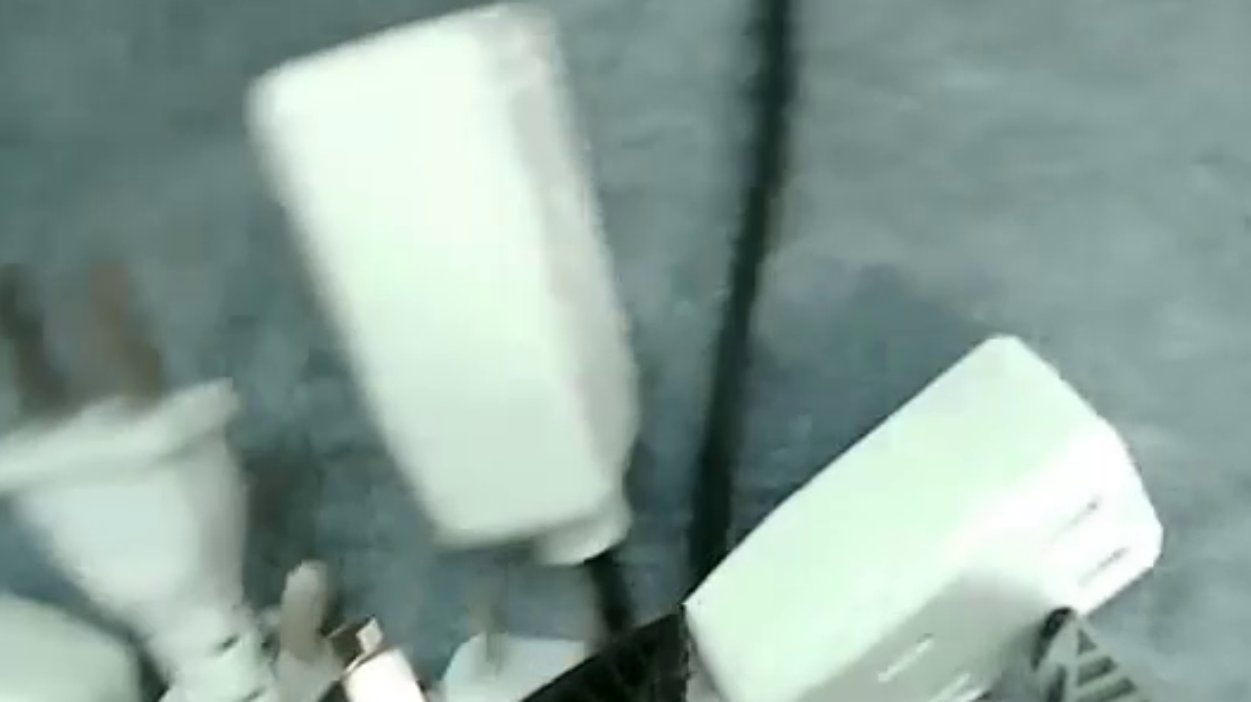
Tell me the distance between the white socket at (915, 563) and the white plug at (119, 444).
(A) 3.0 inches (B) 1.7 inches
(A) 3.0 inches
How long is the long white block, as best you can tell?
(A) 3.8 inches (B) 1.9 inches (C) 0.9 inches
(B) 1.9 inches
